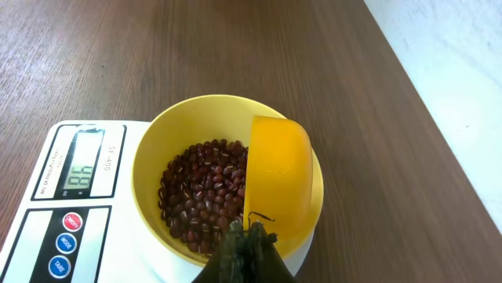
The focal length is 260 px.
**Question:** What depth would a depth sensor at the camera report for the display seen at [88, 142]?
**Answer:** About 211 mm from the camera.

**Question:** Edge to edge, how wide is the display seen at [88, 142]?
**Answer:** Around 18 mm, I'd say.

**Question:** distance the scale seen at [81, 240] and the display seen at [88, 142]
**Answer:** roughly 80 mm

**Question:** How much distance lies between the pale-yellow bowl seen at [208, 117] and the bright yellow plastic scoop seen at [279, 157], point to point?
**Answer:** Straight line: 99 mm.

